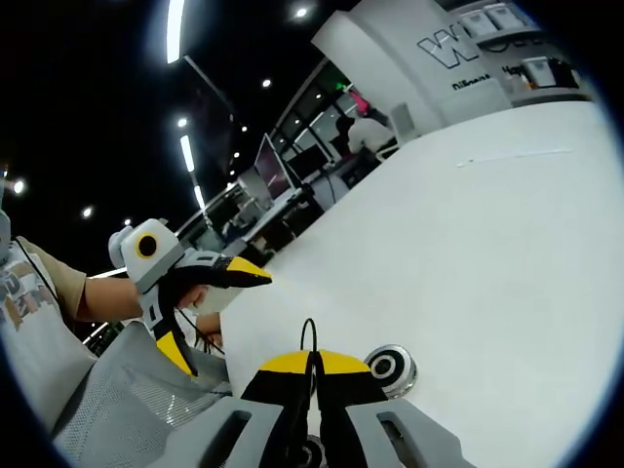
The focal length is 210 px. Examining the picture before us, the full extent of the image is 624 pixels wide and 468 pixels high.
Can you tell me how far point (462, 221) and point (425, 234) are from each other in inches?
2.23

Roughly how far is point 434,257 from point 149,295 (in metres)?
0.33

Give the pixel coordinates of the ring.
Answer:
(309, 336)

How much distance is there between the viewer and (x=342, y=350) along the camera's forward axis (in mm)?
188

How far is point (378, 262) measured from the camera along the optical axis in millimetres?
275

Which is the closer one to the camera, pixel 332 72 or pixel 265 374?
pixel 265 374

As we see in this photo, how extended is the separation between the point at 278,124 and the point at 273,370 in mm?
4480

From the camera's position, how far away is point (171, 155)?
230.0cm

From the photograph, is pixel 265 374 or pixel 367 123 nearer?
pixel 265 374

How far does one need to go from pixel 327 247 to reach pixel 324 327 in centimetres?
22.5

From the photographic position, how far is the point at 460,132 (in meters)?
0.52

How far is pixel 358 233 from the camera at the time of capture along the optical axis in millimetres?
394

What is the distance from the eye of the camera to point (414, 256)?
23.3 centimetres

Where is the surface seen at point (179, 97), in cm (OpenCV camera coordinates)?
(-152.5, -169.2, 148.3)

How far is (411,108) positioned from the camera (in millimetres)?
1629

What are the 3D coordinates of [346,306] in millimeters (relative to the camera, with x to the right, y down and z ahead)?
(39, 73, 243)

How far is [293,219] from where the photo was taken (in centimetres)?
266.3

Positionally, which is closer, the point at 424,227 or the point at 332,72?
the point at 424,227
